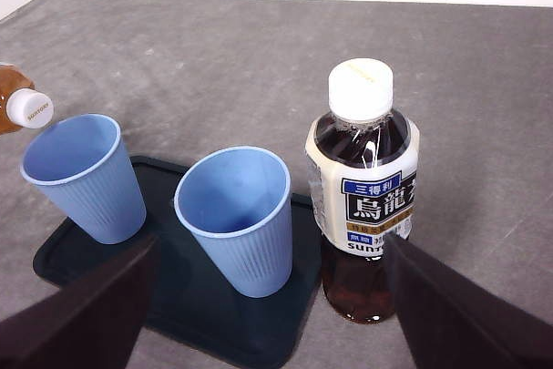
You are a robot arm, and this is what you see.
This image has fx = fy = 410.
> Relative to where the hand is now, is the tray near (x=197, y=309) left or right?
For the tray near (x=197, y=309), it's left.
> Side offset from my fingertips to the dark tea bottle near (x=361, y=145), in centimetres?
Approximately 4.4 cm to the right.
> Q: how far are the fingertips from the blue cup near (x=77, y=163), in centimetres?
I'd put it at 32.1 cm.
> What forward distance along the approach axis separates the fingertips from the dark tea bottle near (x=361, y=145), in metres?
It's 0.087 m.
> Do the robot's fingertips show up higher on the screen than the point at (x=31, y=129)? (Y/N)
N.
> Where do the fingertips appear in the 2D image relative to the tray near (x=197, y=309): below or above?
In the 2D image, the fingertips are above the tray near (x=197, y=309).
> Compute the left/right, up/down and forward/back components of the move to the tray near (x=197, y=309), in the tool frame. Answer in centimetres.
Move the gripper 6.1 cm to the left, 17.3 cm down and 16.4 cm forward.
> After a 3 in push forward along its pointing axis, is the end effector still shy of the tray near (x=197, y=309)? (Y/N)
Y
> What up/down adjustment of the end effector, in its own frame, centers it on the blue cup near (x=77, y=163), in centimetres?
Shift 8.1 cm down.
